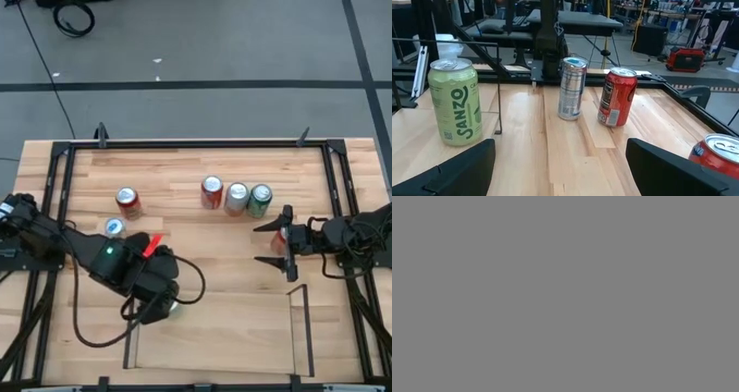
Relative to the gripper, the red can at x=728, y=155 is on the right.
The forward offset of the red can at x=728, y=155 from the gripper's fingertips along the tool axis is 9.7 cm.
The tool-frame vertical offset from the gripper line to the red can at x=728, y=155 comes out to 6.8 cm down.
